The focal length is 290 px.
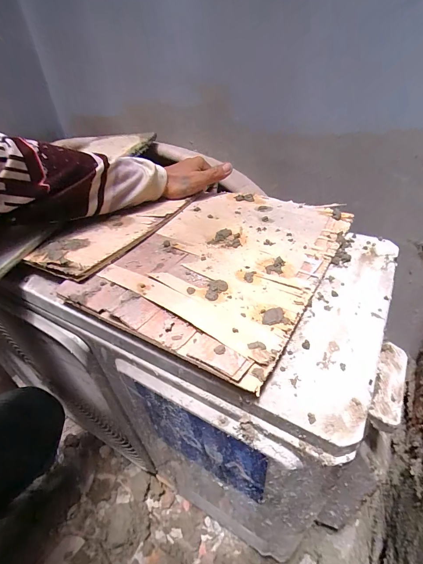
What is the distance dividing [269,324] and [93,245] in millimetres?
240

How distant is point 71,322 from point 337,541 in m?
0.649

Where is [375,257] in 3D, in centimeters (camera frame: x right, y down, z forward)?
(19.2, -2.9, 34.4)

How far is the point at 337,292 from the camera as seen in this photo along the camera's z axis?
0.984 feet

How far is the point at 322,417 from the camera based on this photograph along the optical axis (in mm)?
211

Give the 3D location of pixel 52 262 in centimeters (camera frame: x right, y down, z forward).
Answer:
(-18.0, -2.2, 33.0)

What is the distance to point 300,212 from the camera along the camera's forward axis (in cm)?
41.6

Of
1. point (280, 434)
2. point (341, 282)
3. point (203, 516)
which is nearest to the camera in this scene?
point (280, 434)

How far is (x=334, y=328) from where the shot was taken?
0.268 m

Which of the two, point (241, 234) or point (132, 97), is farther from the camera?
point (132, 97)

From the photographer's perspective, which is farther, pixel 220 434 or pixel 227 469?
pixel 227 469

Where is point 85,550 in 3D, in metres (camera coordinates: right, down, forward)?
(-0.229, 0.491, 0.535)

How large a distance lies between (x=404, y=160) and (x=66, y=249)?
0.515 m

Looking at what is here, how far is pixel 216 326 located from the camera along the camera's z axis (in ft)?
0.828

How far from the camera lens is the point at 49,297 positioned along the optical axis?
33.5 centimetres

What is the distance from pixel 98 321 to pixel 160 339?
8.7cm

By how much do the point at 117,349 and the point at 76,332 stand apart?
6.5 centimetres

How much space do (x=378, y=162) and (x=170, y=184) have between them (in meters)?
0.342

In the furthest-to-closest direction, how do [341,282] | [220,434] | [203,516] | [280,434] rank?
[203,516] → [341,282] → [220,434] → [280,434]

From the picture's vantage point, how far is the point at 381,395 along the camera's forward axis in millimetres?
305

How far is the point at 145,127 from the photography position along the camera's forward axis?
1.982 ft

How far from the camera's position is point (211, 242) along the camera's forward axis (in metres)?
0.369
